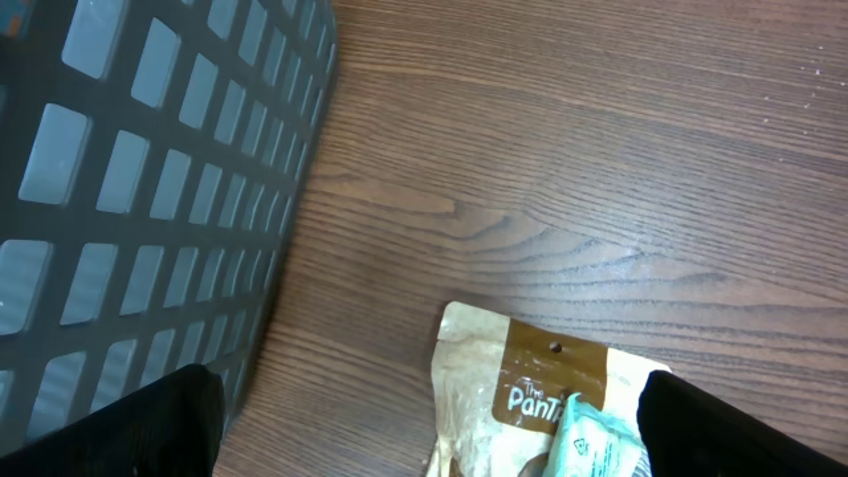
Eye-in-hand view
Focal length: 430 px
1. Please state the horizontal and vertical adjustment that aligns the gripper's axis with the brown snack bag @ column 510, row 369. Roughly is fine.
right 5 centimetres; down 12 centimetres
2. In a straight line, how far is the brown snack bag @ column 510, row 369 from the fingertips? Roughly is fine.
19 centimetres
